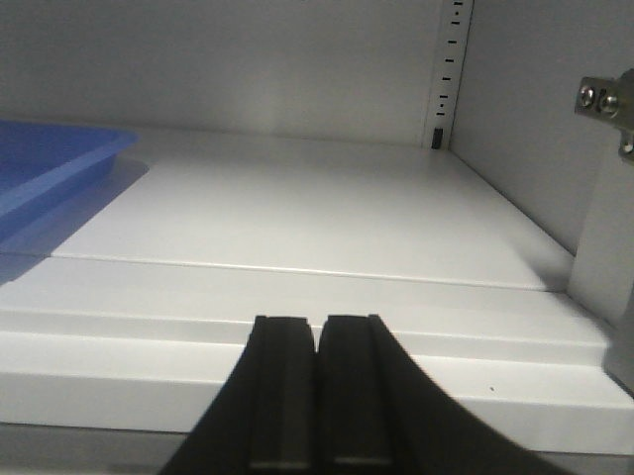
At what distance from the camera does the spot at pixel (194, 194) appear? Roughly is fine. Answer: Roughly 36 centimetres.
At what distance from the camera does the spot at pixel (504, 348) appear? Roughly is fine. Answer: Roughly 21 centimetres.
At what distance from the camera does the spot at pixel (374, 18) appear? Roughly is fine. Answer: Roughly 55 centimetres.
